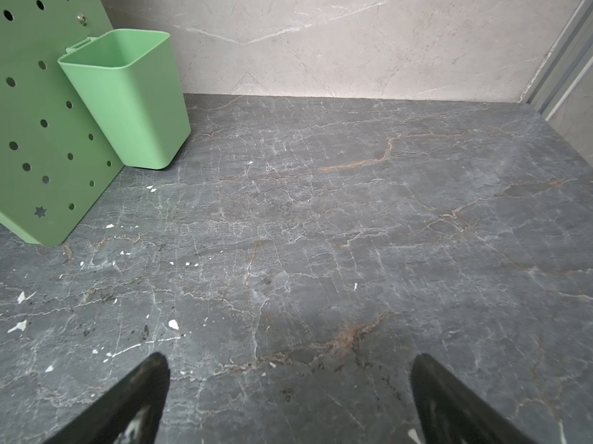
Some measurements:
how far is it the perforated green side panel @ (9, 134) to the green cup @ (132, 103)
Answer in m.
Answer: 0.083 metres
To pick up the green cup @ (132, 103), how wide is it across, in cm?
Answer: 8.9 centimetres
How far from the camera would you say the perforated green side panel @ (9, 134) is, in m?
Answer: 0.179 metres
